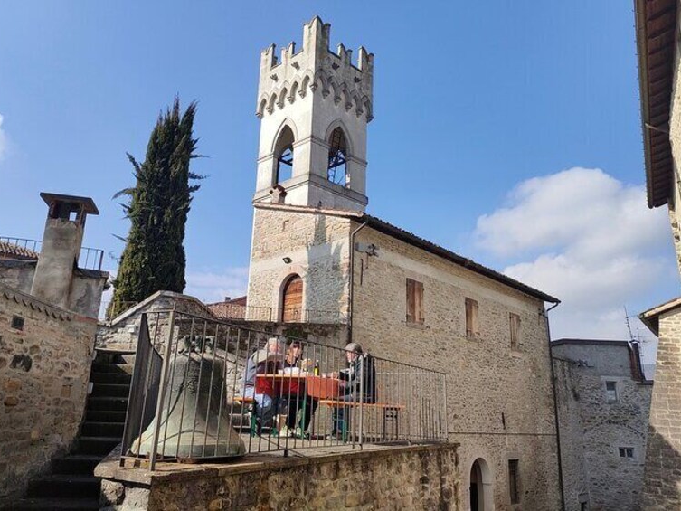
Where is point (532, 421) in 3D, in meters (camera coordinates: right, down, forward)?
(6.64, 5.77, 17.39)

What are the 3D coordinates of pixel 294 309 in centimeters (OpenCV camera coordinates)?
(-123, 144, 1313)

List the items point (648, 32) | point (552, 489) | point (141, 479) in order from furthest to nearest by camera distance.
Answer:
point (552, 489) → point (648, 32) → point (141, 479)

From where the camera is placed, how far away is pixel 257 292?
46.5 ft

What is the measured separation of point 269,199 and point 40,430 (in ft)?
49.8

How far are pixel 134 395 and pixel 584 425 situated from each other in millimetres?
21208

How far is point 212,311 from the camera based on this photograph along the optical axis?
44.1 ft

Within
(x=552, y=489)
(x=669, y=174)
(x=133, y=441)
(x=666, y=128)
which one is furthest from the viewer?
(x=552, y=489)

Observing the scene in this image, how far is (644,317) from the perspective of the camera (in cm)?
1223

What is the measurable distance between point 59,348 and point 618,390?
21.0 meters

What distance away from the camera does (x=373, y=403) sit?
5.91 m

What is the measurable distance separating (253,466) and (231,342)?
654 cm

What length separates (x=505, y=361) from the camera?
16.6 metres

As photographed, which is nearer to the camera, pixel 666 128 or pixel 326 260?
pixel 666 128

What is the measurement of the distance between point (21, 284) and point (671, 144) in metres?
13.8

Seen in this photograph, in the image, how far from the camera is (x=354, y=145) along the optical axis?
74.9ft

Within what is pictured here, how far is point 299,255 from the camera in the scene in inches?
532

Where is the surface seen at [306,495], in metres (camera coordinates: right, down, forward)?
(-0.29, 2.03, 4.19)

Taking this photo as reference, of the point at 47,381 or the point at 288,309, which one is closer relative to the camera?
the point at 47,381

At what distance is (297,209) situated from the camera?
1403 centimetres

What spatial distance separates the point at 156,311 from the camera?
383cm

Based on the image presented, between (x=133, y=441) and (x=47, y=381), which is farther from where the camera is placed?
(x=47, y=381)

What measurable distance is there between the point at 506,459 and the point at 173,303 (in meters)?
11.4
